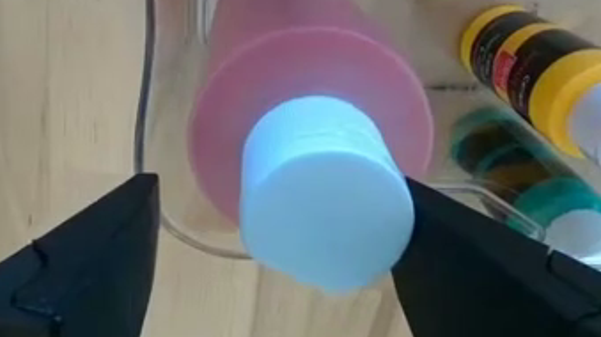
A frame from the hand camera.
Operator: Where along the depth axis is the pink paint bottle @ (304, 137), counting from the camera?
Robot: About 8.8 centimeters.
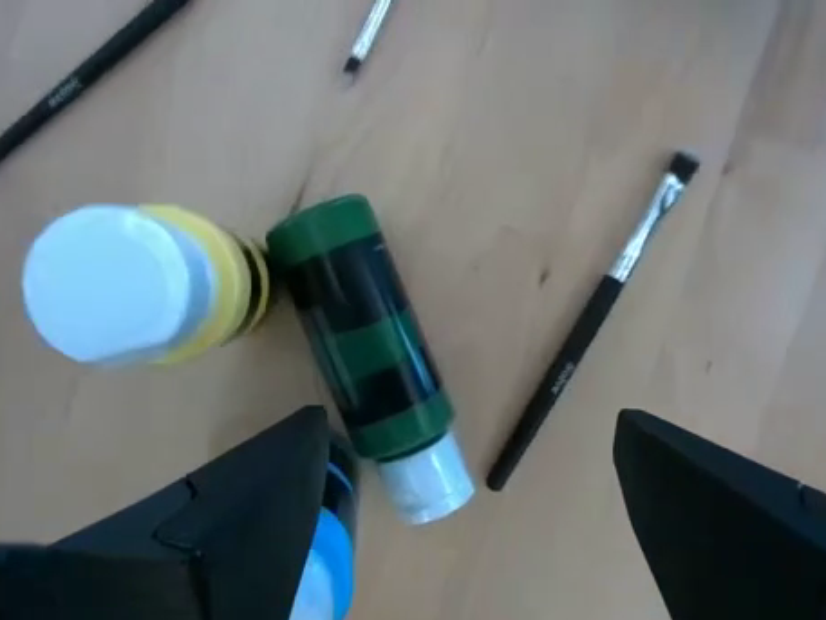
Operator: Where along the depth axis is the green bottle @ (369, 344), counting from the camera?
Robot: About 16.8 centimeters.
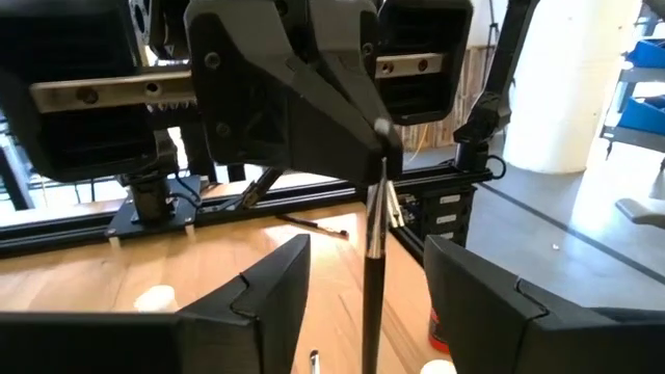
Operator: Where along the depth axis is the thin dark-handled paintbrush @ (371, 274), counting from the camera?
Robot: About 9.9 centimeters.
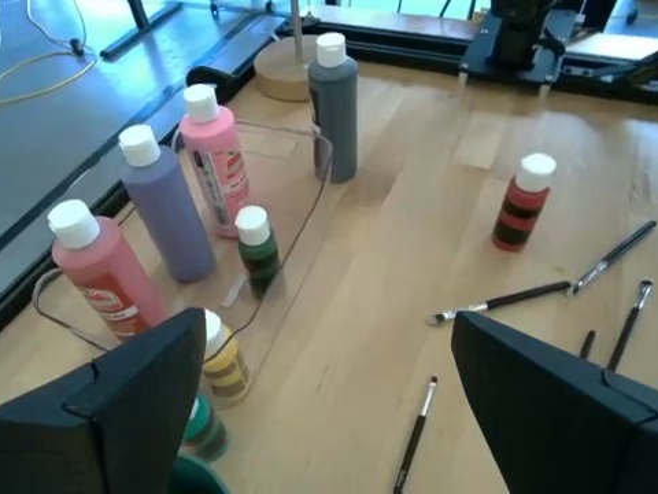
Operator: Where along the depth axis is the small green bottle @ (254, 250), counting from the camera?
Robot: About 37.4 centimeters.
